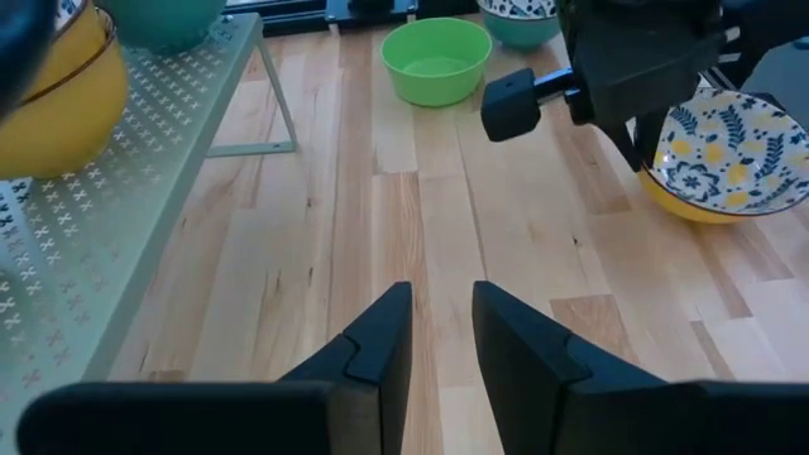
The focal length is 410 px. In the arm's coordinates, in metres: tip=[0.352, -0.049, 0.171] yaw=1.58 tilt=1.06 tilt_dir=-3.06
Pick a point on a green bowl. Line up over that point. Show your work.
Green bowl: pixel (436, 49)
Where the gripper would land: below the image
Offset right in the image: about 0.006 m
Offset up in the image: about 0.423 m
Image right, in the arm's axes = (cos(yaw), sin(yaw)) = (cos(1.58), sin(1.58)) = (-0.009, 1.000)
Image up, in the arm's axes = (-sin(yaw), cos(yaw)) = (-1.000, -0.009)
Move = offset right * image right + offset up * image up = 0.006 * (-0.009, 1.000) + 0.423 * (-1.000, -0.009) = (-0.423, 0.002) m
New position = tip + move = (0.352, -0.049) + (-0.423, 0.002) = (-0.071, -0.047) m
Distance to move = sqrt((-0.423)^2 + 0.002^2) = 0.423 m
Lined up to begin with (within 0.02 m)? 0.423 >= 0.02, so no
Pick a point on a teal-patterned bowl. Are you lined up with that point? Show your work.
Teal-patterned bowl: pixel (521, 20)
Where the gripper would land: below the image
Offset right in the image: about 0.101 m
Offset up in the image: about 0.411 m
Image right, in the arm's axes = (cos(yaw), sin(yaw)) = (cos(1.58), sin(1.58)) = (-0.009, 1.000)
Image up, in the arm's axes = (-sin(yaw), cos(yaw)) = (-1.000, -0.009)
Move = offset right * image right + offset up * image up = 0.101 * (-0.009, 1.000) + 0.411 * (-1.000, -0.009) = (-0.412, 0.097) m
New position = tip + move = (0.352, -0.049) + (-0.412, 0.097) = (-0.060, 0.048) m
Distance to move = sqrt((-0.412)^2 + 0.097^2) = 0.423 m
Lined up (within 0.02 m)? 0.423 >= 0.02, so no
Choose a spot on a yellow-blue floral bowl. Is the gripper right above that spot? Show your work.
Yellow-blue floral bowl: pixel (728, 175)
Where the gripper would land: below the image
Offset right in the image: about 0.239 m
Offset up in the image: about 0.202 m
Image right, in the arm's axes = (cos(yaw), sin(yaw)) = (cos(1.58), sin(1.58)) = (-0.009, 1.000)
Image up, in the arm's axes = (-sin(yaw), cos(yaw)) = (-1.000, -0.009)
Move = offset right * image right + offset up * image up = 0.239 * (-0.009, 1.000) + 0.202 * (-1.000, -0.009) = (-0.204, 0.237) m
New position = tip + move = (0.352, -0.049) + (-0.204, 0.237) = (0.148, 0.188) m
Distance to move = sqrt((-0.204)^2 + 0.237^2) = 0.313 m
Lined up (within 0.02 m)? 0.313 >= 0.02, so no
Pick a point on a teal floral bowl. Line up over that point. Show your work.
Teal floral bowl: pixel (164, 25)
Where the gripper would land: below the image
Offset right in the image: about -0.163 m
Offset up in the image: about 0.208 m
Image right, in the arm's axes = (cos(yaw), sin(yaw)) = (cos(1.58), sin(1.58)) = (-0.009, 1.000)
Image up, in the arm's axes = (-sin(yaw), cos(yaw)) = (-1.000, -0.009)
Move = offset right * image right + offset up * image up = -0.163 * (-0.009, 1.000) + 0.208 * (-1.000, -0.009) = (-0.207, -0.165) m
New position = tip + move = (0.352, -0.049) + (-0.207, -0.165) = (0.145, -0.214) m
Distance to move = sqrt((-0.207)^2 + (-0.165)^2) = 0.265 m
Lined up to begin with (within 0.02 m)? 0.265 >= 0.02, so no
